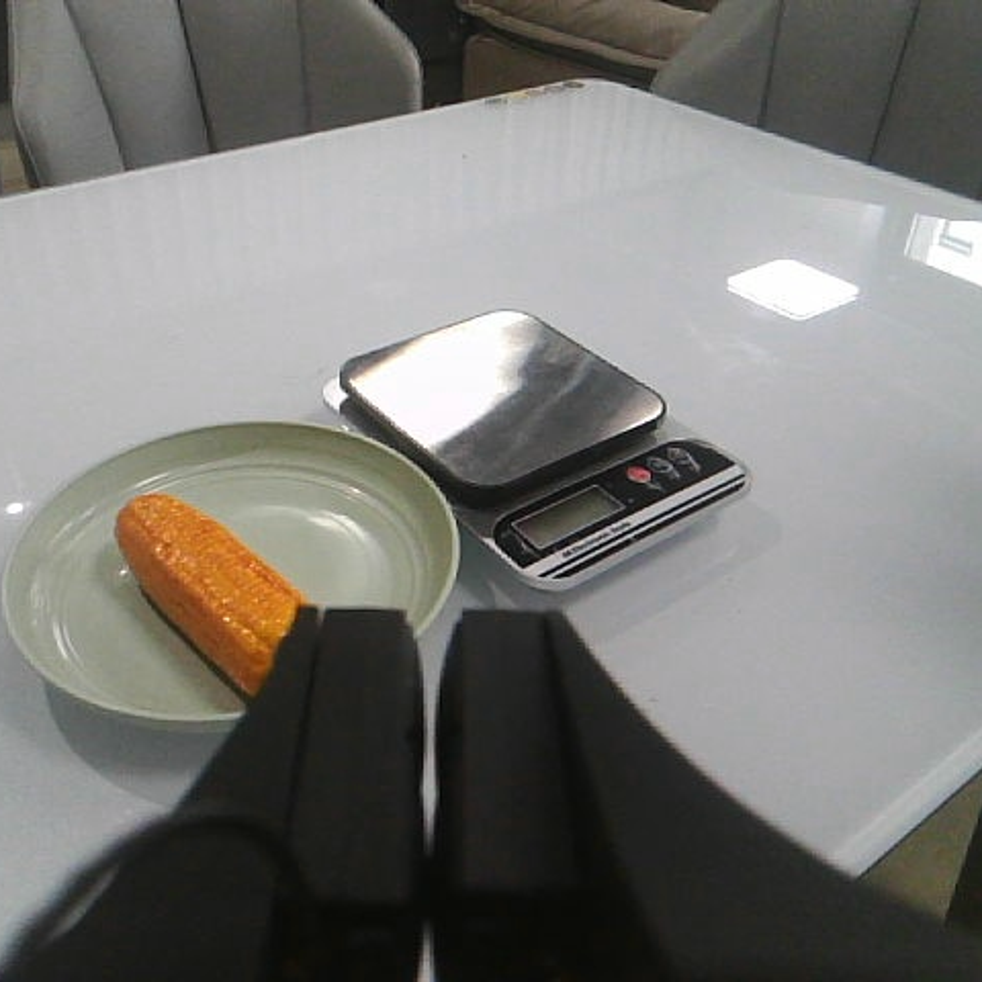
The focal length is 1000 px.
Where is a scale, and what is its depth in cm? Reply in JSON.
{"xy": [559, 461], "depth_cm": 48.8}
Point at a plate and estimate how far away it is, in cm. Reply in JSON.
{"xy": [340, 512], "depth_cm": 49.6}
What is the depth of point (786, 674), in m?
0.428
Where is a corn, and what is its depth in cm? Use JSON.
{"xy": [213, 588], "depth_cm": 40.0}
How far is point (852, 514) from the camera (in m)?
0.516
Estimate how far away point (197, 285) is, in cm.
72.3
